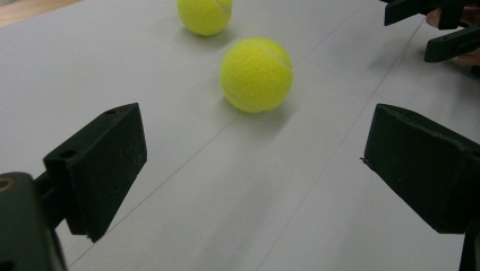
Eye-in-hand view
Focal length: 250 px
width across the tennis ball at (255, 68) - 62 mm
